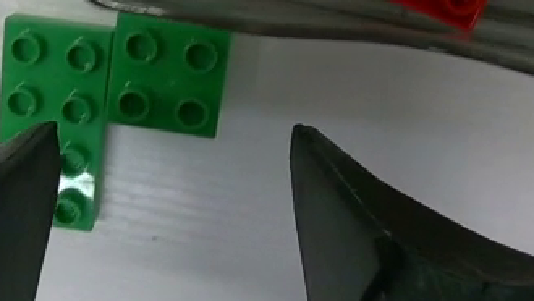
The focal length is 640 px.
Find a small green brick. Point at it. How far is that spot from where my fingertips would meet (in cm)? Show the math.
Where the fingertips would meet: at (172, 141), depth ≈ 14.9 cm
Small green brick: at (167, 84), depth ≈ 17.5 cm
Forward = object depth - fingertip depth = 17.5 - 14.9 = 2.6 cm
Right of the fingertips ≈ -0.2 cm
Down from the fingertips ≈ -1.2 cm
Distance = sqrt(forward^2 + right^2 + down^2) = sqrt(2.6^2 + (-0.2)^2 + (-1.2)^2) = 2.9 cm
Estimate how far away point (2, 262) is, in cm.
10.7
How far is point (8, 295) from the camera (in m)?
0.111
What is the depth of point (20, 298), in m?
0.118
